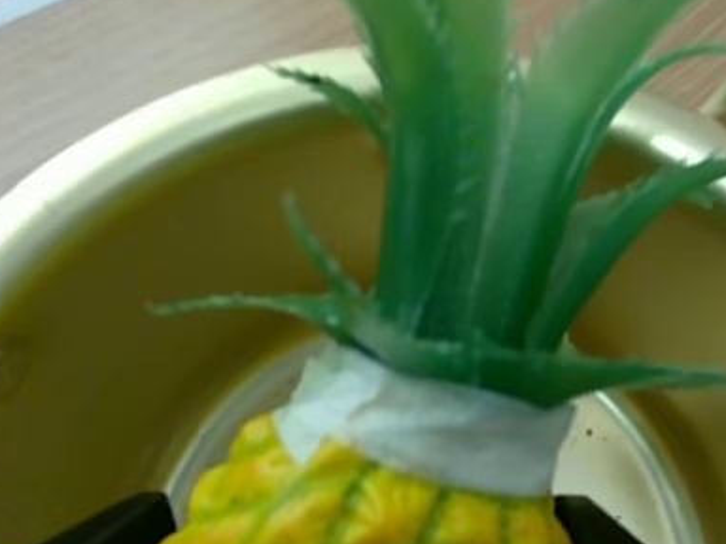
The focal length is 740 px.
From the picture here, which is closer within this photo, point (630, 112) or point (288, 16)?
point (630, 112)

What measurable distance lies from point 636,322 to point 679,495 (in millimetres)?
42

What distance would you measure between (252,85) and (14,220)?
0.044 meters

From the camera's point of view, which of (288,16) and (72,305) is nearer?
(72,305)

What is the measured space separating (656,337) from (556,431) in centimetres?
5.9

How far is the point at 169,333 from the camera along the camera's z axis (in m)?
0.152

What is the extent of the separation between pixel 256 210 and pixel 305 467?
0.067 m

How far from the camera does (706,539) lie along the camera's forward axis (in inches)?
5.66

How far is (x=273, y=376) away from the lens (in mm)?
172

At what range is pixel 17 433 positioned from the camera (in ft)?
0.420

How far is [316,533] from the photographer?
0.079 meters

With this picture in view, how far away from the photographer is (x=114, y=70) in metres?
0.230

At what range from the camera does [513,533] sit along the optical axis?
0.271 feet

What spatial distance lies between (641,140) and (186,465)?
116 mm

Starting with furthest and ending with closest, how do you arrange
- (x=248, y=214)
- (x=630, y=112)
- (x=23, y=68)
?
1. (x=23, y=68)
2. (x=248, y=214)
3. (x=630, y=112)

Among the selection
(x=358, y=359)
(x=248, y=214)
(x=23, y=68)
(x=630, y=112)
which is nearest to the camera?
(x=358, y=359)

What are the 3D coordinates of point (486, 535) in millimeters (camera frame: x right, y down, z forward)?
(14, 30, 81)

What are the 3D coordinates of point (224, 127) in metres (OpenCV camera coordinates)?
(-0.023, -0.024, 0.128)

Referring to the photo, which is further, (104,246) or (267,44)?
(267,44)

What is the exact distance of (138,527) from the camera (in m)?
0.105

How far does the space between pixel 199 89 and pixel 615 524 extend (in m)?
0.097

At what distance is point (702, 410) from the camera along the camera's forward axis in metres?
0.138

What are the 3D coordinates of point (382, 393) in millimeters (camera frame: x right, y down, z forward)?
(2, 15, 87)
